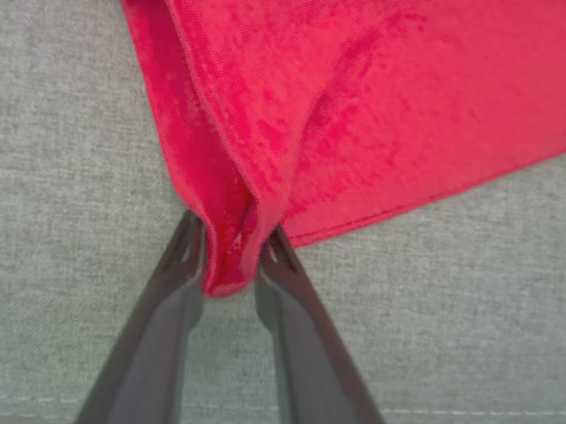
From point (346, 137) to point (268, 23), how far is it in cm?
4.0

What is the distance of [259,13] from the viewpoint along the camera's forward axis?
10.1 cm

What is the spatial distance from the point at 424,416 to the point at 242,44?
119 mm

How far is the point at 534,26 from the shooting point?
125 mm

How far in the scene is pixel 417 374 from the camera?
11.3 cm

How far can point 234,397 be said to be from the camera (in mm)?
102

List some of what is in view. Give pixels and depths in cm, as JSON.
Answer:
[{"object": "red hem", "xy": [234, 240], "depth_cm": 9.7}]

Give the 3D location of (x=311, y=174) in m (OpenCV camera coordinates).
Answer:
(0.008, -0.011, 0.106)

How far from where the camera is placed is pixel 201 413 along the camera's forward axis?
100 millimetres

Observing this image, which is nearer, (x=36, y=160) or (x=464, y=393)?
(x=36, y=160)

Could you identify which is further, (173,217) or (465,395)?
(465,395)

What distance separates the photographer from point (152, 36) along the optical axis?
0.315 ft

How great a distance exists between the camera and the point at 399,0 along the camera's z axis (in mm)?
114

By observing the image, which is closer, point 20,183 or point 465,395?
point 20,183

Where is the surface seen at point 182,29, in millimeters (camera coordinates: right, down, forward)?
(-27, -50, 95)

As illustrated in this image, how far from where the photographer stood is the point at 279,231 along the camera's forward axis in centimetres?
9.4

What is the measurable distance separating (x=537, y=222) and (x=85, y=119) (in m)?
0.135
